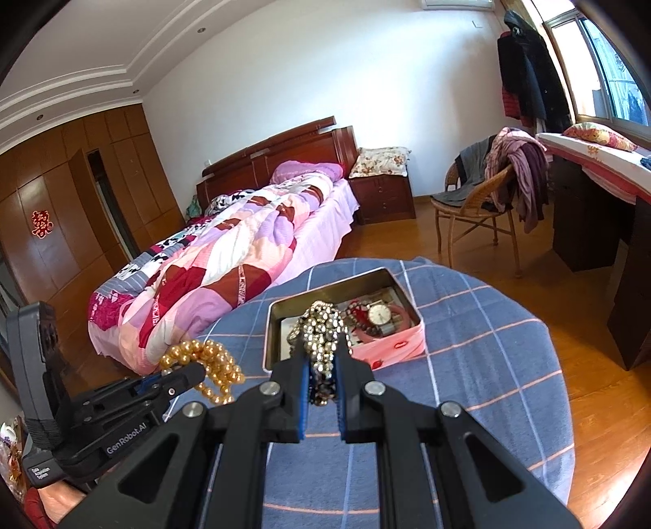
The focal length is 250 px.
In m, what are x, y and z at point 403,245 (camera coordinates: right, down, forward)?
(0.627, -0.241, 1.748)

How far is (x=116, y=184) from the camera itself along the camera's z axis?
223.1cm

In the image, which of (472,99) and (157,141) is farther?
(157,141)

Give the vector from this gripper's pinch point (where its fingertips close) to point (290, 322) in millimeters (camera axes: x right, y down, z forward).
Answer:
(-47, 38, 279)

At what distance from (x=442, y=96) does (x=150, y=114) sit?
3.80 m

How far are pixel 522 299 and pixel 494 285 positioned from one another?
19.1 cm

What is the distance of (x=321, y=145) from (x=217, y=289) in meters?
1.90

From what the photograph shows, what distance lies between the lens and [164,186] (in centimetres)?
298.6

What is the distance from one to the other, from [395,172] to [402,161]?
12.7cm

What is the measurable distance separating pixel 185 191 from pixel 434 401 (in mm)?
3751

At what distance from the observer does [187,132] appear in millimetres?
2544

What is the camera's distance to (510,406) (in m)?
0.17

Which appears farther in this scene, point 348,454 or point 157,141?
point 157,141

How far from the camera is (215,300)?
2.302 feet

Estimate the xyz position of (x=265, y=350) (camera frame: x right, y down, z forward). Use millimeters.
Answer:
(-68, 94, 307)

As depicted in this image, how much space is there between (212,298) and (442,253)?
4.624 ft

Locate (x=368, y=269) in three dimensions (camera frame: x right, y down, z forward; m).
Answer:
(0.093, -0.016, 0.463)

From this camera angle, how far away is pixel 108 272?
2.22 metres

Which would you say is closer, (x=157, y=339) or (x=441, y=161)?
(x=157, y=339)

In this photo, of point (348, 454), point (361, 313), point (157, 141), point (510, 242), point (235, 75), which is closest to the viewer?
point (348, 454)

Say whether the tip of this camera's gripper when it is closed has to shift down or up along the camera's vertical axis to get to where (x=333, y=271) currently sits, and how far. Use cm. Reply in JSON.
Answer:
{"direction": "up", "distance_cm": 5.0}

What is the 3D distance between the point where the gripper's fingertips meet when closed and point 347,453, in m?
0.16

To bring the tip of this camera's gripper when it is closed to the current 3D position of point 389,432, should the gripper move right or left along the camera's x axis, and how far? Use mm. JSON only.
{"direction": "right", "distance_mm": 18}

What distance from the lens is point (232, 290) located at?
0.75m

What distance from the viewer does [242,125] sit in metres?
2.35

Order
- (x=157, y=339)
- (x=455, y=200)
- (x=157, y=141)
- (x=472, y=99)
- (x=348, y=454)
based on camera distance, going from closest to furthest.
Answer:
1. (x=348, y=454)
2. (x=157, y=339)
3. (x=455, y=200)
4. (x=472, y=99)
5. (x=157, y=141)

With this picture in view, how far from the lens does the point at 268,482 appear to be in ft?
0.62
